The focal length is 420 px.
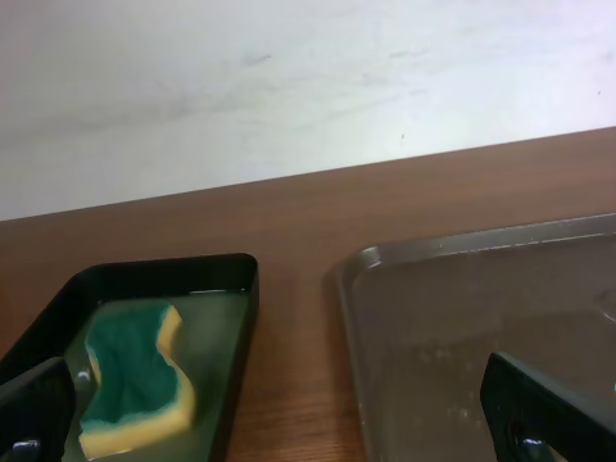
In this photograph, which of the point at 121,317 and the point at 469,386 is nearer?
the point at 469,386

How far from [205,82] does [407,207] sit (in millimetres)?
311

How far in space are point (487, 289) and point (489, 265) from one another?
0.034 m

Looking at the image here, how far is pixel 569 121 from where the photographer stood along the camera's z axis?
1.985ft

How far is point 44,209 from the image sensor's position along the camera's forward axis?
2.073 feet

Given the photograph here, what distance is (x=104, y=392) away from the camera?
26.8cm

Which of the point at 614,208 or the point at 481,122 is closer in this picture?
the point at 614,208

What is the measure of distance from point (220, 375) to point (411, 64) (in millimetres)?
456

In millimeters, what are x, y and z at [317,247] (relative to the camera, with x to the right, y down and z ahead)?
(9, 17, 445)

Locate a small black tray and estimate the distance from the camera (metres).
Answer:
(179,271), 0.388 metres

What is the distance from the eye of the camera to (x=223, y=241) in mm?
483

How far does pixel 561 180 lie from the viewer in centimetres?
49.7

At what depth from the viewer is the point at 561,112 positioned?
1.962 ft

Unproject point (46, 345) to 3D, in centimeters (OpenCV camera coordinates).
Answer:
(-22.0, 9.7, 33.5)

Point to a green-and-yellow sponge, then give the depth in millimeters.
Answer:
[132,377], 277 millimeters

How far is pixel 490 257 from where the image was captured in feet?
1.280

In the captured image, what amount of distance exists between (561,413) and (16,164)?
2.369ft

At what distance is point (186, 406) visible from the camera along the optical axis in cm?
26.6

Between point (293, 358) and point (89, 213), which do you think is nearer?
point (293, 358)
